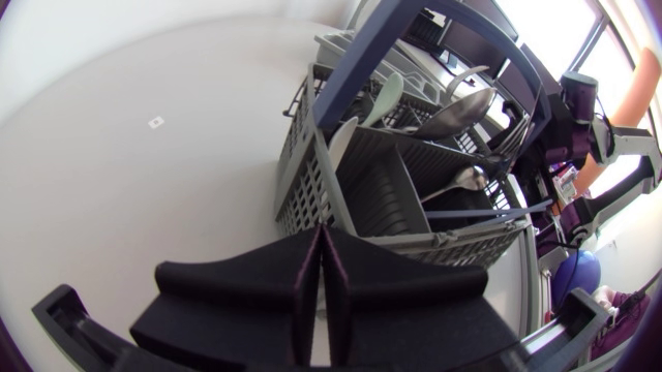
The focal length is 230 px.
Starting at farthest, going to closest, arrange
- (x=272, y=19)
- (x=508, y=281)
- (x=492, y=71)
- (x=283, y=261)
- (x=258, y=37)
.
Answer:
(x=492, y=71) → (x=272, y=19) → (x=258, y=37) → (x=508, y=281) → (x=283, y=261)

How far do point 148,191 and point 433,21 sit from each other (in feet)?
4.725

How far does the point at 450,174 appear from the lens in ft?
0.691

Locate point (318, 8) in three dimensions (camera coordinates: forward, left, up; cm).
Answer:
(85.6, 1.4, 70.1)

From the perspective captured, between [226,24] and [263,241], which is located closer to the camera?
[263,241]

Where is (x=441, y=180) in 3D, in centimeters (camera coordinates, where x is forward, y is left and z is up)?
(21.3, -12.0, -1.2)

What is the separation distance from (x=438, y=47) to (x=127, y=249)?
5.109 feet

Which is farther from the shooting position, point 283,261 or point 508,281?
point 508,281

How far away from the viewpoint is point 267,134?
0.276m

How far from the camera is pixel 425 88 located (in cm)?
55.9

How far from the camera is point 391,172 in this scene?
175 millimetres

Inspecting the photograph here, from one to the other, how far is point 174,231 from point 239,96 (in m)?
0.208

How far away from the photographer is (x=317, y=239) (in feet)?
0.259

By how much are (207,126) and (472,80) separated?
1526 mm

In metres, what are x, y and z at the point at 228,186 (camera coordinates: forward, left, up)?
(0.214, 0.090, -0.017)

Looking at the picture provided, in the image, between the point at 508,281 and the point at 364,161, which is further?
the point at 508,281

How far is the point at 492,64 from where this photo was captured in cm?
93.9

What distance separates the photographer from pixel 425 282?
0.133ft

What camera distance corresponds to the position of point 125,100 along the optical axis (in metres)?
0.221

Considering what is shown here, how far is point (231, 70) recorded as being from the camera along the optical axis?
338 millimetres

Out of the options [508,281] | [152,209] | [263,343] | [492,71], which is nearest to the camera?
[263,343]

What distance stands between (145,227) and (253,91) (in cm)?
24.0

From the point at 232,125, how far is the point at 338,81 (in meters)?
0.183
